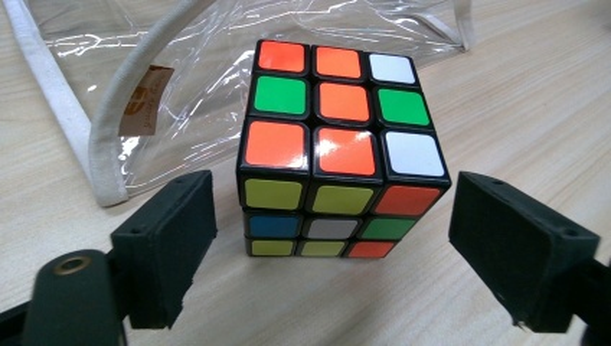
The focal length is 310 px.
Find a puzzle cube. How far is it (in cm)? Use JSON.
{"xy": [342, 175], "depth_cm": 8.1}
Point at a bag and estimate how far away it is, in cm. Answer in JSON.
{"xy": [94, 42], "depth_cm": 17.9}
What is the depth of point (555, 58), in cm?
24.0
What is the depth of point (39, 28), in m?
0.18
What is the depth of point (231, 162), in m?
0.15
